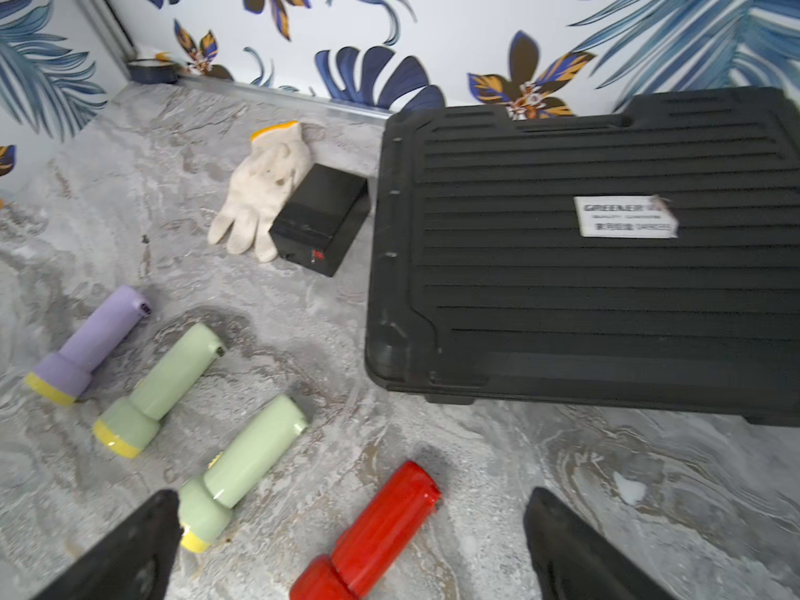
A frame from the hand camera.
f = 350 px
Q: How far sideways must you move the gripper to be aligned with the case label? Reply in plain English.
A: The horizontal offset in the image from the tool tip to the case label is 20.2 cm right.
Q: What's the approach distance from the fingertips to the lilac flashlight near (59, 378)? Reply in plain English.
A: In the pointing direction, the distance still to close between the jaws and the lilac flashlight is 20.6 cm.
Q: can u tell if the lilac flashlight is left or right of gripper
Reply in plain English.
A: With respect to the fingers, the lilac flashlight is located on the left.
Q: Forward distance along the tool axis, fingertips to the case label? Reply in plain English.
A: Only counting the approach direction, the case label is forward of the fingertip plane by 22.2 cm.
Q: Along the gripper's own up/down axis, how far is the case label from the gripper's pointing line? Reply in plain English.
A: The end-effector-frame vertical offset from the gripper line to the case label comes out to 2.4 cm up.
